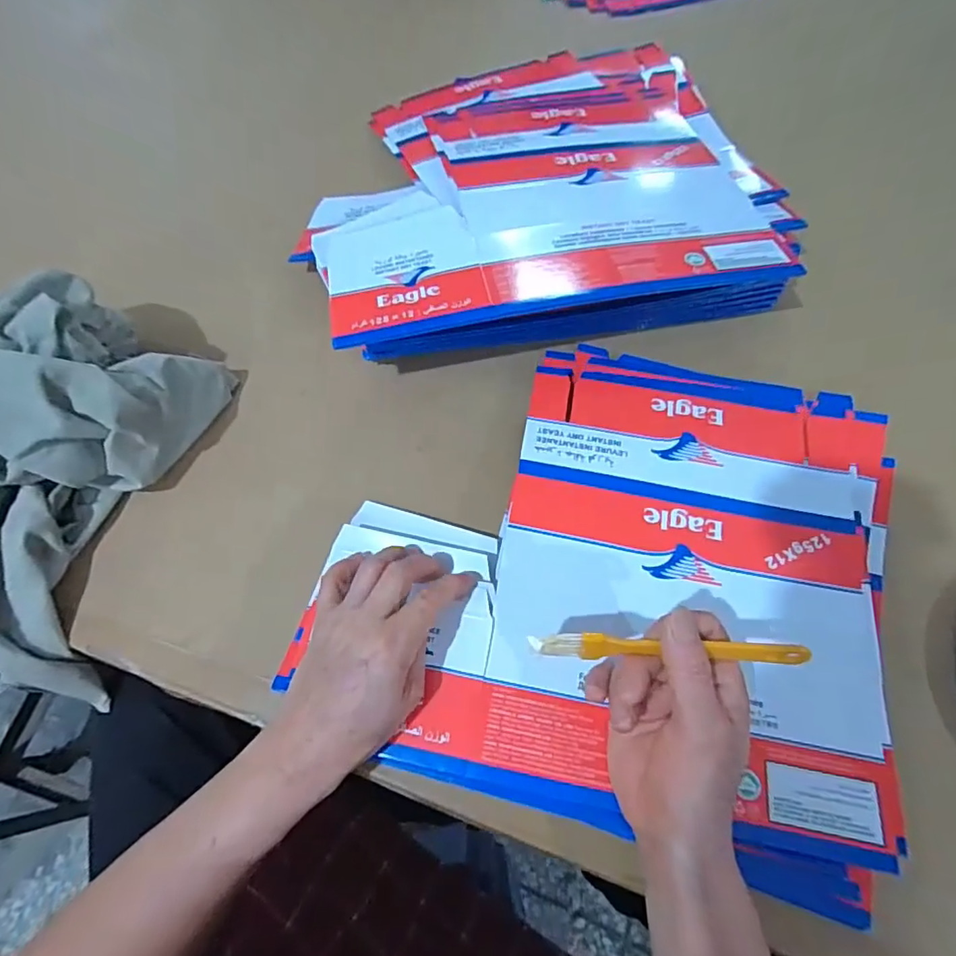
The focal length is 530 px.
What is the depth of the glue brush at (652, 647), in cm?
27.9
